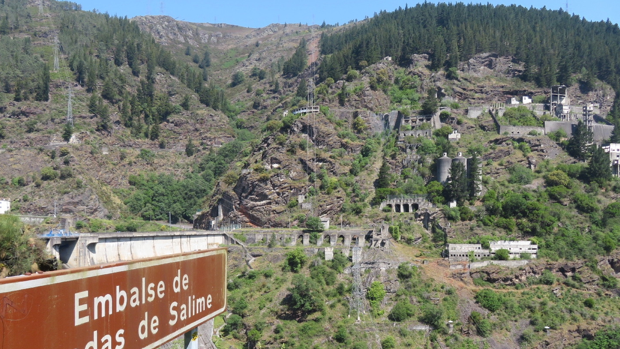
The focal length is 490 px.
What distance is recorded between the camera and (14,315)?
3.66 metres

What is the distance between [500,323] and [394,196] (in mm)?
18166

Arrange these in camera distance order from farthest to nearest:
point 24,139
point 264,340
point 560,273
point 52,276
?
point 24,139, point 560,273, point 264,340, point 52,276

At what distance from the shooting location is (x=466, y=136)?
61931mm

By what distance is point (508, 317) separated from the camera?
39.0 meters

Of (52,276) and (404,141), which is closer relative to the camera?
(52,276)

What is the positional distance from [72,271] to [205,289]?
89.0 inches

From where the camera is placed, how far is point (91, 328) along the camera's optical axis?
4254 millimetres

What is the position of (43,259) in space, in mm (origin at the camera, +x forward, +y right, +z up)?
(8385, -4574, -1459)

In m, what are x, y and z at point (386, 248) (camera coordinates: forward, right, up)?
(44.38, 6.94, -6.76)

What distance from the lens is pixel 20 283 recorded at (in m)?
3.66

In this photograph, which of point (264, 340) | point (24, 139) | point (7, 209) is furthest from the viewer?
point (24, 139)

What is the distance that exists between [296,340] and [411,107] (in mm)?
40142

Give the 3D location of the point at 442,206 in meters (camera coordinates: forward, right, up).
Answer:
(50.26, 13.63, -3.34)

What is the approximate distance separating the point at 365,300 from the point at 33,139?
54437 millimetres

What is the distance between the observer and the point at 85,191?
61426mm

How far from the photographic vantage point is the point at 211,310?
6.34 metres

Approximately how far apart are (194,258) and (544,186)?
53.2m

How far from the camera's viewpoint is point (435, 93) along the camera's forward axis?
69.4 meters

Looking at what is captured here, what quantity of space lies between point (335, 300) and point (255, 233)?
12091 millimetres

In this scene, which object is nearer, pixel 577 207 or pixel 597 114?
pixel 577 207

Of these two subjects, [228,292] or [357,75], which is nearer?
[228,292]

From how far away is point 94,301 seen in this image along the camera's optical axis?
431cm
